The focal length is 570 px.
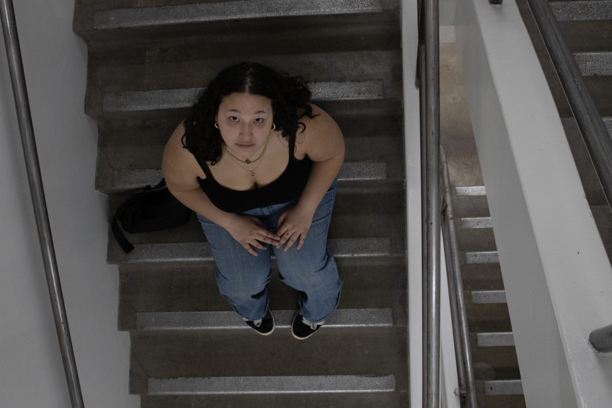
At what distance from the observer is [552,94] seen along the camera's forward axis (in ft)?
4.71

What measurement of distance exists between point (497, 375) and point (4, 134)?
8.06 feet

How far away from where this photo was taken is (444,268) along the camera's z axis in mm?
2522

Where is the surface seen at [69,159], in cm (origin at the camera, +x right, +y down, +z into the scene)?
(-92, -17, 224)

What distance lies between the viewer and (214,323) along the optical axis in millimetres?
2485

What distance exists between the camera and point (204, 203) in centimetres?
204

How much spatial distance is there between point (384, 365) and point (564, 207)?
144 cm

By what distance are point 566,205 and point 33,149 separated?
1.53 meters

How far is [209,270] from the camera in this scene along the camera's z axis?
8.33ft

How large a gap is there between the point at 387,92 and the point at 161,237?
1.15 metres

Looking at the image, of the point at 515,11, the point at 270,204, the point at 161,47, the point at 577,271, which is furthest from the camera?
the point at 161,47

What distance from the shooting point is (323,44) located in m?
2.35

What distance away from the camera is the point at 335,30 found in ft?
7.68

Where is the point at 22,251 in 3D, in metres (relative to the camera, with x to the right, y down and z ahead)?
(-0.93, 0.16, 1.89)

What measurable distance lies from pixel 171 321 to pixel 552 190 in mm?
1769

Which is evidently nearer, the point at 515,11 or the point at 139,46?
the point at 515,11

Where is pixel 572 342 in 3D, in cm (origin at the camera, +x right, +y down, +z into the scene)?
(52, 27, 109)

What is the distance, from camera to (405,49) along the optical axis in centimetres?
218

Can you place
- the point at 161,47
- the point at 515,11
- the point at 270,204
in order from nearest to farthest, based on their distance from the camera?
the point at 515,11
the point at 270,204
the point at 161,47

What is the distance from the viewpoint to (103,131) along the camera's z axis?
2.49 meters

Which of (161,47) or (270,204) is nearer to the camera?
(270,204)

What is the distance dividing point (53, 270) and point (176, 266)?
2.49 ft
